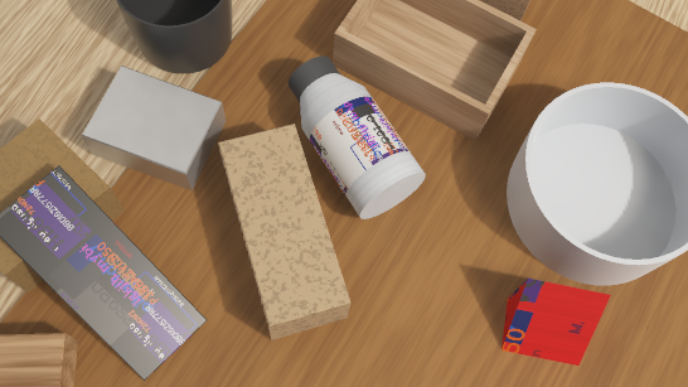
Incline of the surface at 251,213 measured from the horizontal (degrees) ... 0
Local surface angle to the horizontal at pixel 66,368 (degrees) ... 88
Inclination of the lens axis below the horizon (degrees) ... 68
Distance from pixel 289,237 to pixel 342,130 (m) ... 0.068
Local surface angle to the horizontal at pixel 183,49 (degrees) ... 87
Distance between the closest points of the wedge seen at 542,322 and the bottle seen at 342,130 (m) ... 0.082
